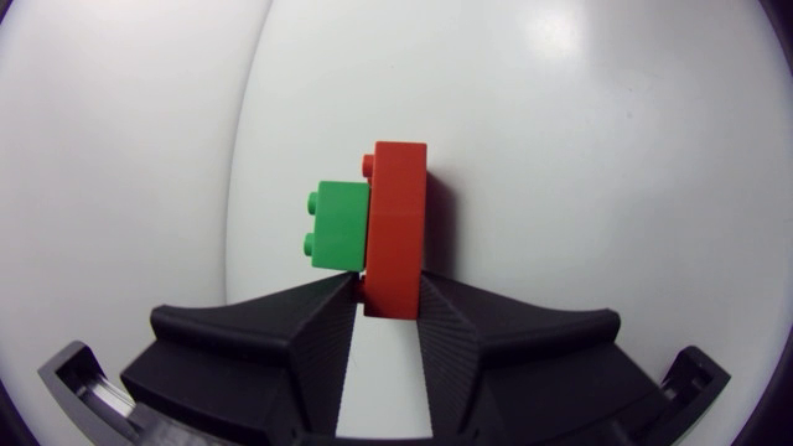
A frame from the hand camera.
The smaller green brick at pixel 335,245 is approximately 2.2 centimetres in width.
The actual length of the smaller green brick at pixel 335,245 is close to 3.5 centimetres.
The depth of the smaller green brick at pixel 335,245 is 11.3 centimetres.
